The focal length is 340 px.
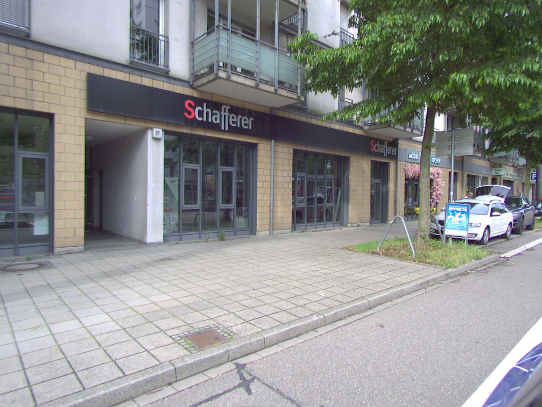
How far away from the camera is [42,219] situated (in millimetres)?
7422

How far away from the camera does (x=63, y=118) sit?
23.4 feet

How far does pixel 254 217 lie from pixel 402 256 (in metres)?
4.88

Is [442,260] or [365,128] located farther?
[365,128]

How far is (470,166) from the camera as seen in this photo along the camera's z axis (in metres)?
24.6

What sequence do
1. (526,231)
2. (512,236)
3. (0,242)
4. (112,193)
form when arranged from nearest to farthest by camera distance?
(0,242)
(112,193)
(512,236)
(526,231)

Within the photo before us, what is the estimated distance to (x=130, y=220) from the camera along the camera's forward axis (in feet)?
30.9

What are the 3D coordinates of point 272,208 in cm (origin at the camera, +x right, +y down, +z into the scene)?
(6, 17, 1138)

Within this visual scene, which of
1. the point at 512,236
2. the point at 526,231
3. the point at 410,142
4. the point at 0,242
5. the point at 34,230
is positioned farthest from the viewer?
the point at 410,142

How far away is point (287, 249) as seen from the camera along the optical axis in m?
8.61

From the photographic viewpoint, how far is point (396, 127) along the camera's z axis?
1484 cm

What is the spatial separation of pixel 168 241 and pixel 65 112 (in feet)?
13.0

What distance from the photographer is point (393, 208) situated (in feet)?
56.8

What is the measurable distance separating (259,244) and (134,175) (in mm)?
3949

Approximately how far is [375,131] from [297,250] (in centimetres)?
946

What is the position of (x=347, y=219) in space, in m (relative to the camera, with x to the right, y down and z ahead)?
(3.33, 0.69, 14.97)

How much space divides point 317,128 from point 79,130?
8053mm

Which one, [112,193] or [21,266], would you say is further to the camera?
[112,193]

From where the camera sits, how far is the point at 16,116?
6907 millimetres

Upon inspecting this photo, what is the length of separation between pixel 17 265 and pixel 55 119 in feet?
9.88

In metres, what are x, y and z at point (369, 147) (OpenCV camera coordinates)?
(4.41, -2.45, 15.39)

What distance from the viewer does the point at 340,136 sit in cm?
1379

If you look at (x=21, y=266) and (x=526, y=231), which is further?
(x=526, y=231)
